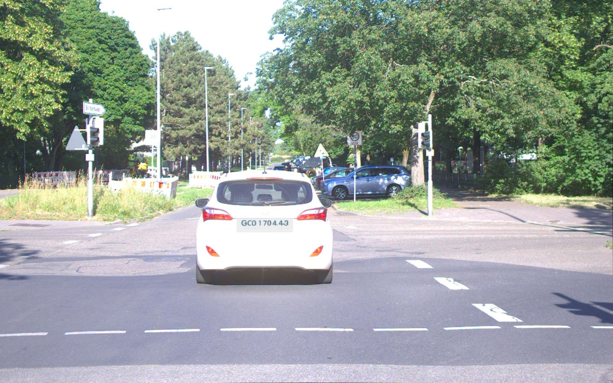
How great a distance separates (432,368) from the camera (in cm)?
866

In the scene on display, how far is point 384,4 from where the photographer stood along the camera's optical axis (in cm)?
3987

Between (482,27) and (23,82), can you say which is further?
(23,82)

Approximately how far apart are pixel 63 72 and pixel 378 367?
2400 inches

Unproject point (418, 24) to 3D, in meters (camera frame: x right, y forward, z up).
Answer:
(3.97, 38.20, 5.65)

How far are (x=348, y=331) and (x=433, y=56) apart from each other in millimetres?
32713

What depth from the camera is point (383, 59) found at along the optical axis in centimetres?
3796

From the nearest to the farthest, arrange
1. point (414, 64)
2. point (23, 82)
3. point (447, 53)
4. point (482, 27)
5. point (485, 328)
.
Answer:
point (485, 328)
point (482, 27)
point (447, 53)
point (414, 64)
point (23, 82)

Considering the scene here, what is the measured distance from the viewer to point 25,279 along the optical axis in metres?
15.3

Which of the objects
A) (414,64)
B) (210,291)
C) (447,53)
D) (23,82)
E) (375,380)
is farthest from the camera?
(23,82)

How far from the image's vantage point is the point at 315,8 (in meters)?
40.1

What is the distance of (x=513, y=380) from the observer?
26.5ft

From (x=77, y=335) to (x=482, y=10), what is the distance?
1268 inches

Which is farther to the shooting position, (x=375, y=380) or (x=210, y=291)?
(x=210, y=291)

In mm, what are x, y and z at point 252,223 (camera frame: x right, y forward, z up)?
(-627, 13285, -428)

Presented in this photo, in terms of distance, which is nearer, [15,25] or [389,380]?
[389,380]

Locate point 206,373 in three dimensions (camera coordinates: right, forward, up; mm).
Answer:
(-725, 8109, -1369)

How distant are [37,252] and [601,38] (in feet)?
130

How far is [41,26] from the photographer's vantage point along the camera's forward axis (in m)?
66.7

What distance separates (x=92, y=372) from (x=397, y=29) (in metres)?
32.7

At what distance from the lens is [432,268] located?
659 inches

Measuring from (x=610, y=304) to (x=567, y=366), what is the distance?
4108mm

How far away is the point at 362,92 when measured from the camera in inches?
1538
